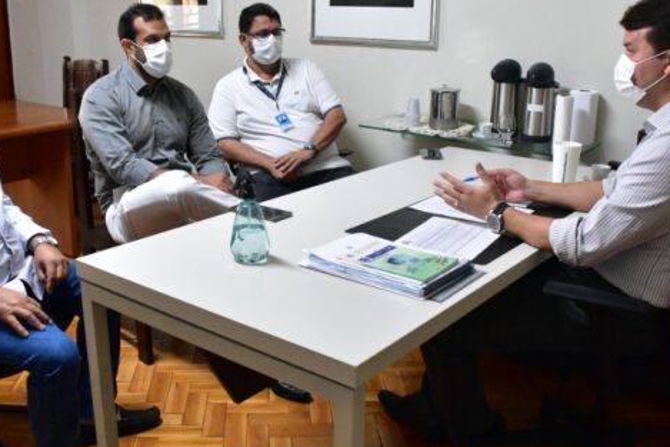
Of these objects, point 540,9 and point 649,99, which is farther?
point 540,9

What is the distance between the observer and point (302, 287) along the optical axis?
1.50 metres

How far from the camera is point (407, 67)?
3268mm

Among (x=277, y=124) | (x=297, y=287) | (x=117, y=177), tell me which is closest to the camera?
(x=297, y=287)

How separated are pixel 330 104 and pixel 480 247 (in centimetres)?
165

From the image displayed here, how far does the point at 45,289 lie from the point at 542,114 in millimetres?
1866

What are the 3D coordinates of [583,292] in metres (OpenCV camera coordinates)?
(0.53, 0.15, 1.60)

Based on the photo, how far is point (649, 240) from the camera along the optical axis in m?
1.68

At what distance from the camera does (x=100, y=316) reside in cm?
168

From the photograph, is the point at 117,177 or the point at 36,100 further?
the point at 36,100

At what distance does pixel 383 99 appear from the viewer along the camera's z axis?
3.38 meters

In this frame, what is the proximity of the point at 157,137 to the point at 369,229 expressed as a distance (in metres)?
1.26

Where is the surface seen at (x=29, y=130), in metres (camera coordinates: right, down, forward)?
(-1.40, -0.43, 3.28)

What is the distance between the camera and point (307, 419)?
2381 mm

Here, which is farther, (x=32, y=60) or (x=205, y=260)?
(x=32, y=60)

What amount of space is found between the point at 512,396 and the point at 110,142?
170 cm

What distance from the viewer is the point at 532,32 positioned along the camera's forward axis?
290 cm

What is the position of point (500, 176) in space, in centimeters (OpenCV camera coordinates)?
(48, -14, 215)

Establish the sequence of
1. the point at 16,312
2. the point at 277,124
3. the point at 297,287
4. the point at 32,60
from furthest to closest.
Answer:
the point at 32,60 > the point at 277,124 > the point at 16,312 > the point at 297,287

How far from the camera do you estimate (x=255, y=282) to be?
1.53 m

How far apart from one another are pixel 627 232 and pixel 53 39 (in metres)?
4.06

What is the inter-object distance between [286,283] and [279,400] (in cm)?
107

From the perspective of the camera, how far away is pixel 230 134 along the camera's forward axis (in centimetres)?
322
